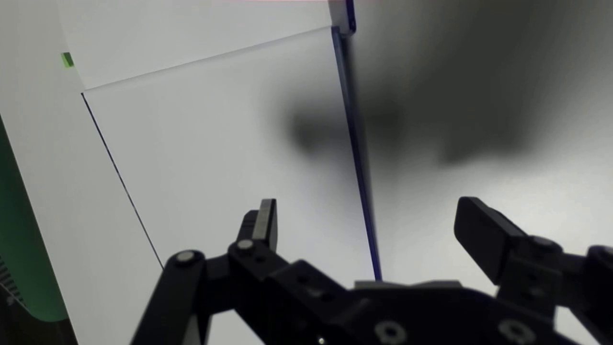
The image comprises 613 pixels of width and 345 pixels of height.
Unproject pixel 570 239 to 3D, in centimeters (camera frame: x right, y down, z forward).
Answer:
(14.9, 3.8, 18.2)

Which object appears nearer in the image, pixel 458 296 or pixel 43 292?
pixel 458 296

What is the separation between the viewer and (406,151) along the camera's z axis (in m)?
0.21

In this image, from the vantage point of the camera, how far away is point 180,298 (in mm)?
89

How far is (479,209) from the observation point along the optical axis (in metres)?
0.14

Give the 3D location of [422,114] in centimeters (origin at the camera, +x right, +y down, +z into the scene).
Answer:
(7.3, -3.5, 19.7)

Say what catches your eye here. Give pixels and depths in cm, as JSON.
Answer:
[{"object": "book", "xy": [191, 130], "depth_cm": 28.1}]

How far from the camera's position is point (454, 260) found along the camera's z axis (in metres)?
0.21

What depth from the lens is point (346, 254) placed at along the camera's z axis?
24.6 centimetres

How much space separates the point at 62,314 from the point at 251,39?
0.54 metres

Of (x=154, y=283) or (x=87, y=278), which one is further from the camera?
(x=87, y=278)

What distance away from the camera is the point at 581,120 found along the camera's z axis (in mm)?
166

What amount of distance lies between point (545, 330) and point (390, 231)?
0.16m

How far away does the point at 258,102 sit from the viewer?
24.5 cm

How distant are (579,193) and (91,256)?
498 millimetres

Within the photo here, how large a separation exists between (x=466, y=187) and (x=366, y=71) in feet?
0.31

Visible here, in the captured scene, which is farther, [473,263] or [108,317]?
[108,317]

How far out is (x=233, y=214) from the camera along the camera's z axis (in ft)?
0.94
